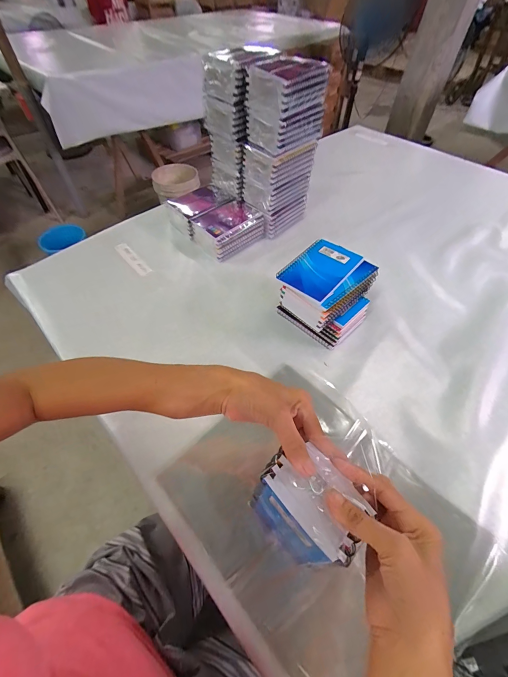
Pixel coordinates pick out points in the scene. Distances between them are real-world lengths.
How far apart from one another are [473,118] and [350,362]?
8.501 ft

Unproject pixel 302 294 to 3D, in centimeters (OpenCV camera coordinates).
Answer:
(7.2, -6.5, 43.4)

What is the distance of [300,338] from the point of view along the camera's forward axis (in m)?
0.523

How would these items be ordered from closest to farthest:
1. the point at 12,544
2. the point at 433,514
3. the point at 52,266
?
the point at 433,514 < the point at 52,266 < the point at 12,544

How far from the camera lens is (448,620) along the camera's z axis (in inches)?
7.56

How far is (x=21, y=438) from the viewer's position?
3.993 ft

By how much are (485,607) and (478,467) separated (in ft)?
0.489

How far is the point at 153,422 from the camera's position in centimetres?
44.0

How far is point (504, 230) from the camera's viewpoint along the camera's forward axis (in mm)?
750

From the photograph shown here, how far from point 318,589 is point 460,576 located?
0.157 meters

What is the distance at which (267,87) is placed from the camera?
511mm

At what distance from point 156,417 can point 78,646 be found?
251 millimetres

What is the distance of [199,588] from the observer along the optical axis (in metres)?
0.475

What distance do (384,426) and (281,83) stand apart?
1.888 feet

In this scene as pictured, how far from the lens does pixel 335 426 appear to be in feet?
1.415

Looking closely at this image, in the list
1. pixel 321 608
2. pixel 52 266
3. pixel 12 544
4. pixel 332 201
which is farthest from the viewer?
pixel 12 544

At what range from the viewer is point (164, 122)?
204.7 centimetres

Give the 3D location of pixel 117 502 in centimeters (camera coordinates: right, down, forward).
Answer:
(-52.3, 62.9, 112.1)

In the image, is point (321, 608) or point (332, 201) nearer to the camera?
point (321, 608)

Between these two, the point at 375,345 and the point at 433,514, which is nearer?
the point at 433,514

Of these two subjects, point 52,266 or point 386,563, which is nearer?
point 386,563

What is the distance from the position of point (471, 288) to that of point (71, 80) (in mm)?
1993

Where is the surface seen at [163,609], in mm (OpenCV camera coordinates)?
(-129, 384, 415)
